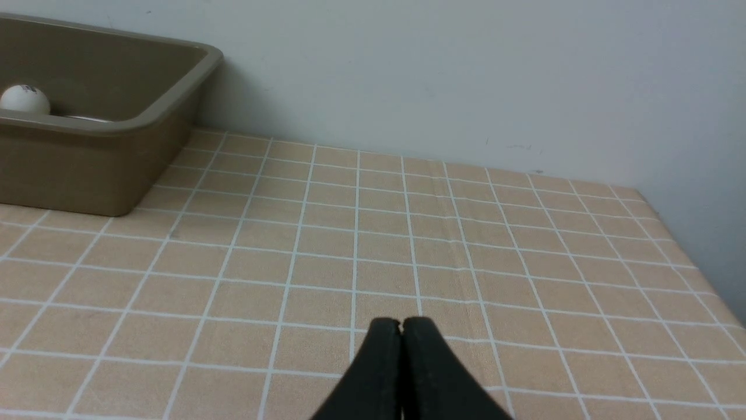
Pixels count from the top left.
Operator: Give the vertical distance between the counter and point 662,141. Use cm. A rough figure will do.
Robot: 6 centimeters
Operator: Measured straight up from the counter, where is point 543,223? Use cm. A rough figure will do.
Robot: 0 centimeters
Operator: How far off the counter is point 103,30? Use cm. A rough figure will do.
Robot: 9 centimeters
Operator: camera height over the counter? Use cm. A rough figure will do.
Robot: 25 centimeters
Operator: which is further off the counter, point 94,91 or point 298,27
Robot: Point 298,27
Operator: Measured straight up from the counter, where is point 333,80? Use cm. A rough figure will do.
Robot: 7 centimeters
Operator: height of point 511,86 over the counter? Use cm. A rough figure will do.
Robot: 10 centimeters
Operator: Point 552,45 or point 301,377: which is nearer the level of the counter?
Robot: Point 301,377
